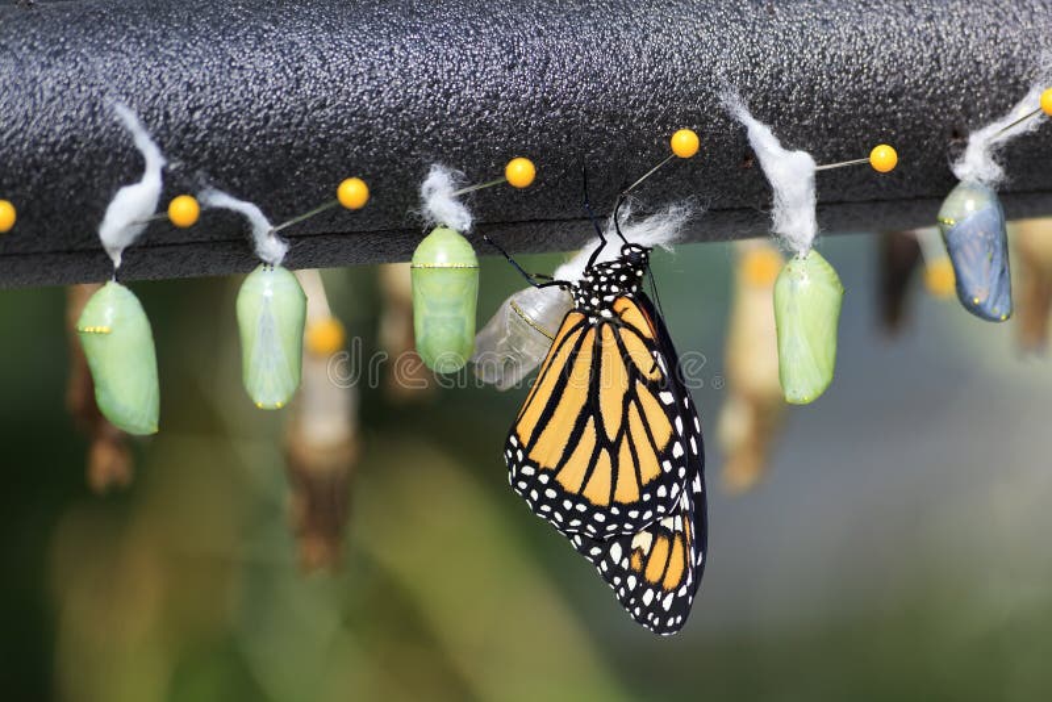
What depth does the camera see the monarch butterfly @ (618, 443) at? [mm] Tell me briefly. -> 271 millimeters.
Camera-to-spot at (431, 246) range? [mm] Answer in a sentence. -> That's 240 millimeters.
What's the camera's distance to the spot at (459, 59)? [mm] Answer in a sentence. -> Its depth is about 242 millimeters.
Give me the depth of the spot at (203, 7). [mm] Answer in a sentence. -> It's about 241 millimeters away.
The spot at (192, 264): more than 100 millimeters from the lens or not? Yes or no? -> yes
